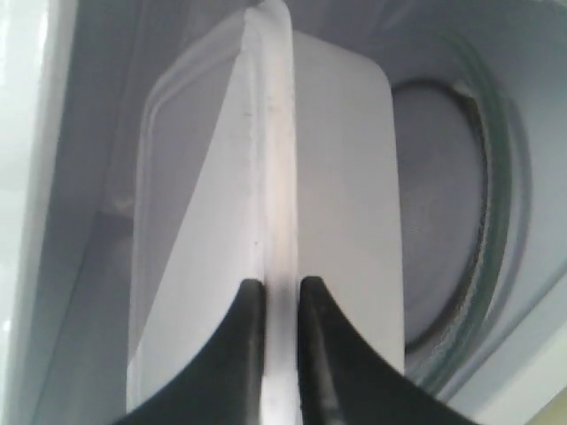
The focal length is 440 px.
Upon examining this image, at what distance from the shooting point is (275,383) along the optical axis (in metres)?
0.106

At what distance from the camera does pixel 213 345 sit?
0.274 ft

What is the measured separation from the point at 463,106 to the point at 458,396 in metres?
0.140

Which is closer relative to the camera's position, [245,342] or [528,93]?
[245,342]

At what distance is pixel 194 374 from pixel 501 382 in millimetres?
155

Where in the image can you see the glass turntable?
(483,220)

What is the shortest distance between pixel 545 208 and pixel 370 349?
13.4 centimetres

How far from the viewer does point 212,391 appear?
0.224 feet

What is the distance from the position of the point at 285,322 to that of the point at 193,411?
0.049 metres

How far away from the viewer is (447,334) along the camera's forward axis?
0.688 feet

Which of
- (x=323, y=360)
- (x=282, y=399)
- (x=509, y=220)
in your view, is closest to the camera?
(x=323, y=360)

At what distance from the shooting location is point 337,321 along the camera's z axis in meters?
0.092

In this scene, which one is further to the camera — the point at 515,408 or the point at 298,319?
the point at 515,408

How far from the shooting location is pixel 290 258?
11.3 cm

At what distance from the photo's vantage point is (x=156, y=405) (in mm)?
65

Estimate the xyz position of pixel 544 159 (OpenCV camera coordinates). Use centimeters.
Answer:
(10.9, -1.4, 18.4)

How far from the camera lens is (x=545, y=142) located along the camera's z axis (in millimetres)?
185

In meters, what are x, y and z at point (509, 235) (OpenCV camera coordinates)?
(0.100, 0.018, 0.193)
